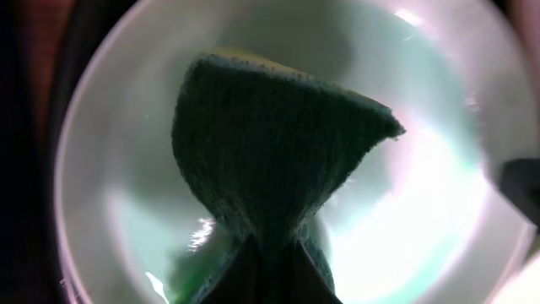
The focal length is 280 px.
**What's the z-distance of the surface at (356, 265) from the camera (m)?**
Estimated at 0.125m.

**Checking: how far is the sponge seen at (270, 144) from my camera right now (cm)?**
About 9.0cm from the camera.

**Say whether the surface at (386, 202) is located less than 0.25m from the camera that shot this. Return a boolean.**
True

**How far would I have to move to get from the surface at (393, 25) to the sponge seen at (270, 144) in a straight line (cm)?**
Somewhere around 6.8cm.

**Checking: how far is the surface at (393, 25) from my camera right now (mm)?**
The camera is 104mm from the surface at (393, 25).

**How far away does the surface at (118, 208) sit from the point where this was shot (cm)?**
Maybe 10.7cm.

